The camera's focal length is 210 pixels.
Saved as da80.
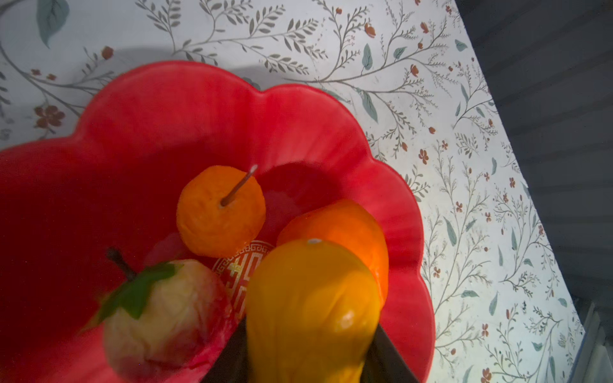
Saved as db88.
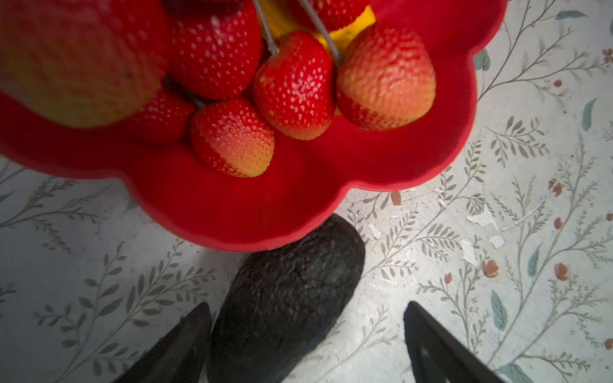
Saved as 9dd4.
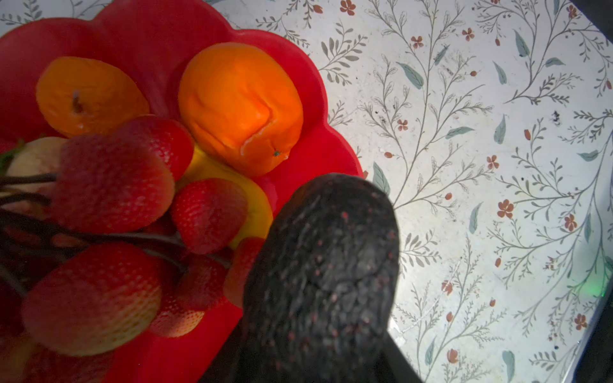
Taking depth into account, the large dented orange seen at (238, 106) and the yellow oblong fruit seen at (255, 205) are 55 mm apart.
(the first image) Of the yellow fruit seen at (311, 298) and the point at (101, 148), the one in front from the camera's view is the yellow fruit seen at (311, 298).
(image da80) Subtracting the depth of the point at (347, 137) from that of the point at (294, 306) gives -97 mm.
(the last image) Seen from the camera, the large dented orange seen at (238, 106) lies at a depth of 118 mm.
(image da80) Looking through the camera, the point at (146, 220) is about 128 mm away.
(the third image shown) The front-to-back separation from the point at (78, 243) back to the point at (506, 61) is 148 mm.
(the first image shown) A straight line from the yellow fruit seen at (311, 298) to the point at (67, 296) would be 121 mm long.
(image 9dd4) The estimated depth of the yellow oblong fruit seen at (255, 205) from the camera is 137 mm.
